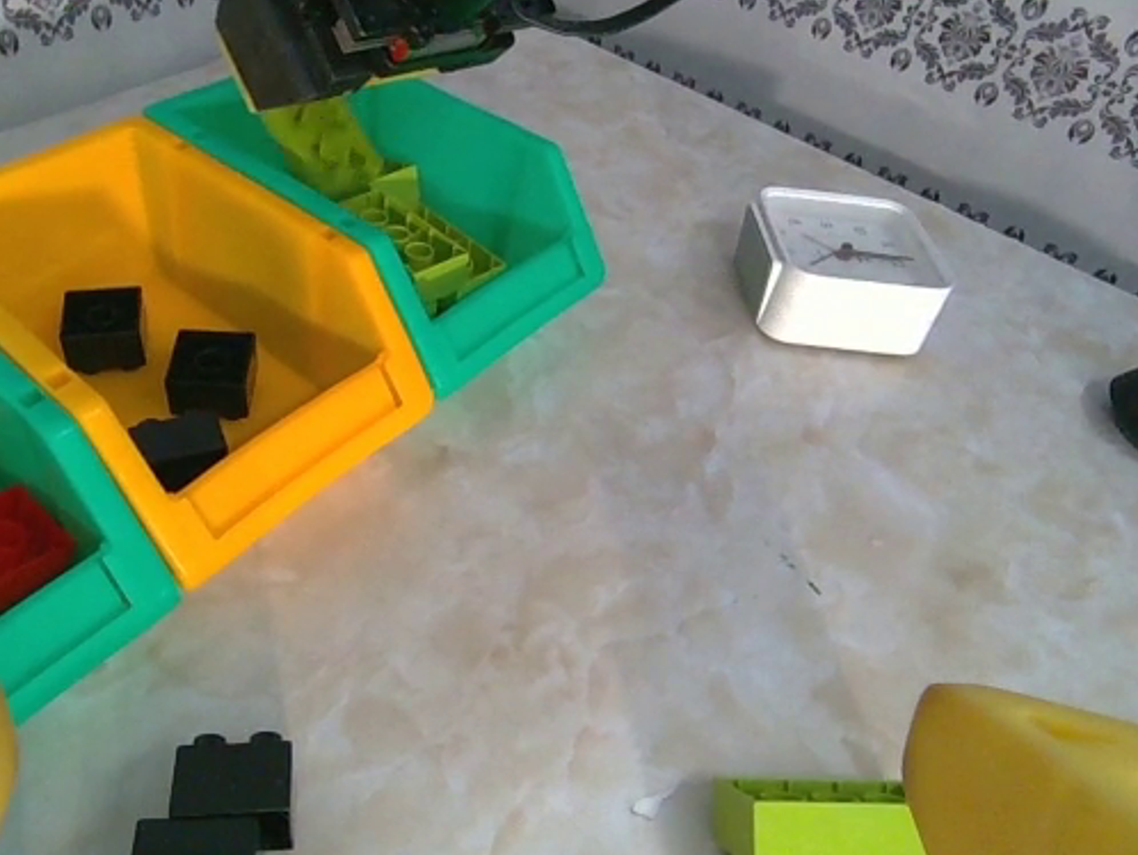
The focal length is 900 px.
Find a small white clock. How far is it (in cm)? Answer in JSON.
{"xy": [844, 266], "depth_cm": 43.2}
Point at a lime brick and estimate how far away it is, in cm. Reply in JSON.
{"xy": [821, 830], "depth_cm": 24.7}
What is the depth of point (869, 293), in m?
0.419
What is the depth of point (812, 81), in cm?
64.9
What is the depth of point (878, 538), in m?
0.364
